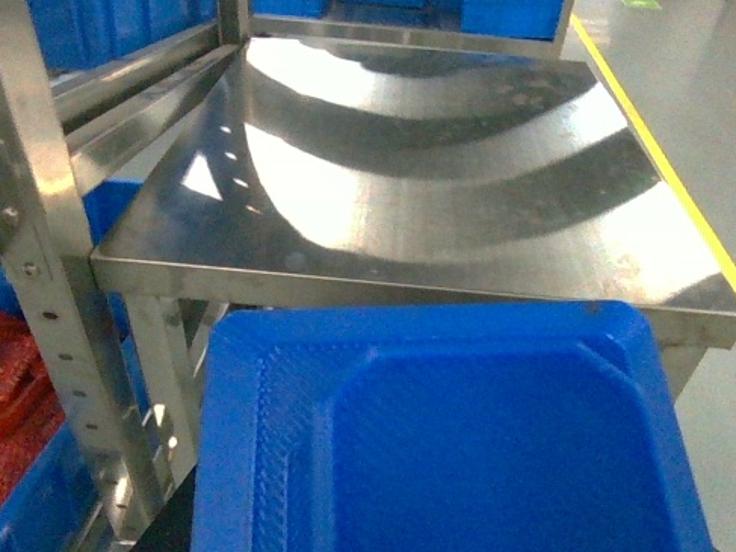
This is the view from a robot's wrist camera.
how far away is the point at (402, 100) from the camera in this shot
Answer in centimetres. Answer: 82.2 cm
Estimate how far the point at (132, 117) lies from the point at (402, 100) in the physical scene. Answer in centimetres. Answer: 36.4 cm
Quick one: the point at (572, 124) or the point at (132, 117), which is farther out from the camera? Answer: The point at (572, 124)
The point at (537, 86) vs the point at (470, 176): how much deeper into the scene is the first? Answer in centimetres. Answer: 22.5 cm
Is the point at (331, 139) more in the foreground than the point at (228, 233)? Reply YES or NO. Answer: NO
